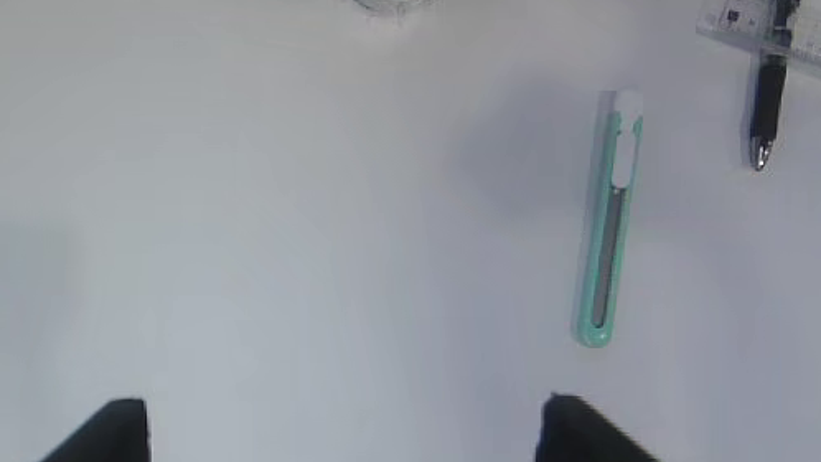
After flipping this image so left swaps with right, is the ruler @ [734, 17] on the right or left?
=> left
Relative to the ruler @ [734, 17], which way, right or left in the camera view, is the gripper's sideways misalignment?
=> left
